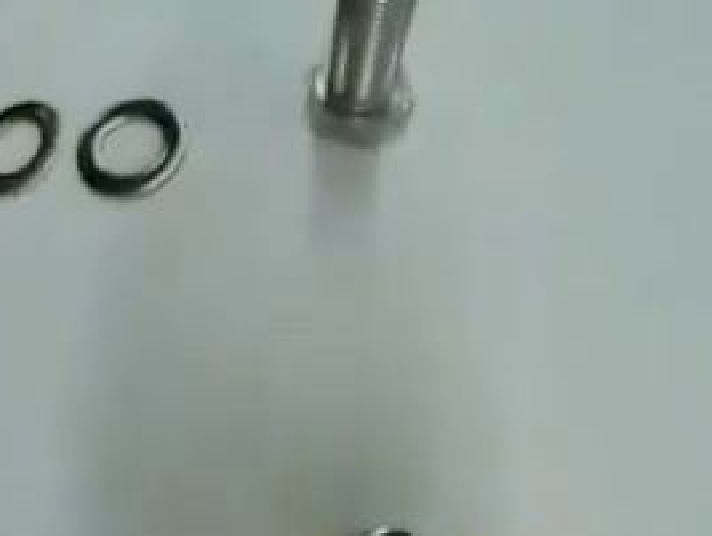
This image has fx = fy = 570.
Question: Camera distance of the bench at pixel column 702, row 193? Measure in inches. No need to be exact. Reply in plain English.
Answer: The camera sees the bench at pixel column 702, row 193 at a depth of 7 in.

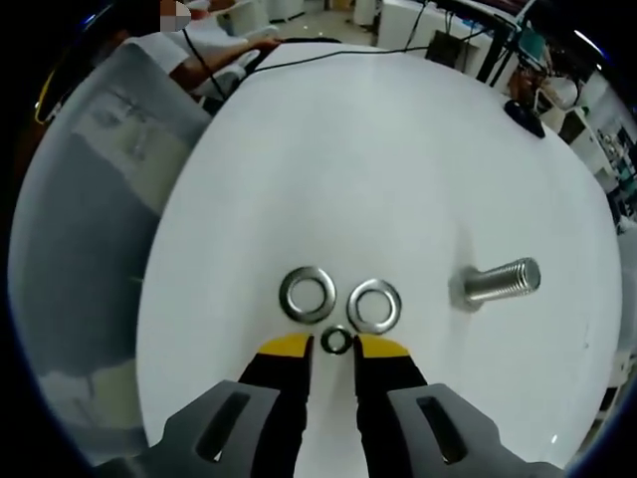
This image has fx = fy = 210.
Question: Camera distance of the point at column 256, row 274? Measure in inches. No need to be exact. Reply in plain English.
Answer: The camera sees the point at column 256, row 274 at a depth of 5 in.

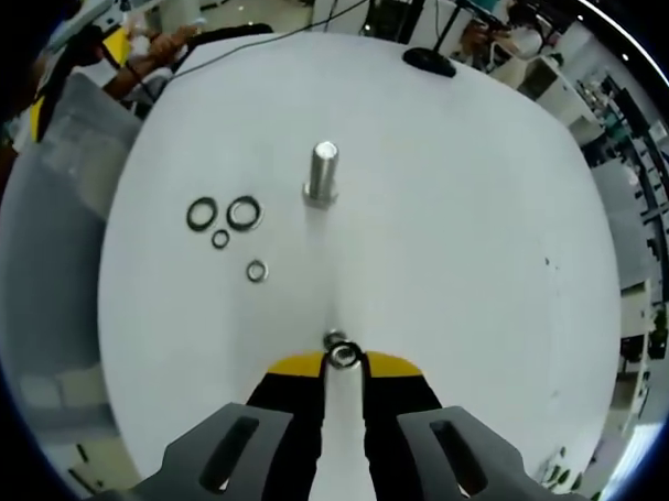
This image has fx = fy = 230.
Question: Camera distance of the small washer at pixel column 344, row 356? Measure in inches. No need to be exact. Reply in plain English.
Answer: The camera sees the small washer at pixel column 344, row 356 at a depth of 5 in.

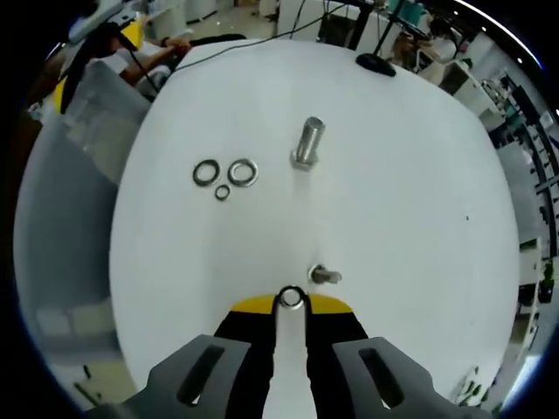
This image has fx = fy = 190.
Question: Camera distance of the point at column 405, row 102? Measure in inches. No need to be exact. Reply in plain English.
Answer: The camera sees the point at column 405, row 102 at a depth of 11 in.

